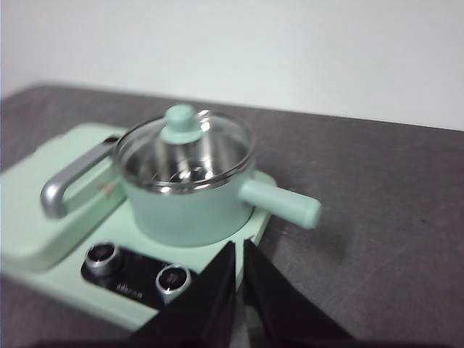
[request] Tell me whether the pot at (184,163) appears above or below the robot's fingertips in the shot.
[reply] above
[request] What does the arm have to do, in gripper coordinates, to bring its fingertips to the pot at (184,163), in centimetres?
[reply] 7.0 centimeters to the left, 7.1 centimeters down, 29.7 centimeters forward
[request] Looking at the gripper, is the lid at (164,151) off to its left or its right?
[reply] left
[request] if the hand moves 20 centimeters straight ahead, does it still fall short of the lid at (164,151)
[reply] yep
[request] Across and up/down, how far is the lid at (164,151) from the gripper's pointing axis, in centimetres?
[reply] 9.4 centimeters to the left, 5.5 centimeters down
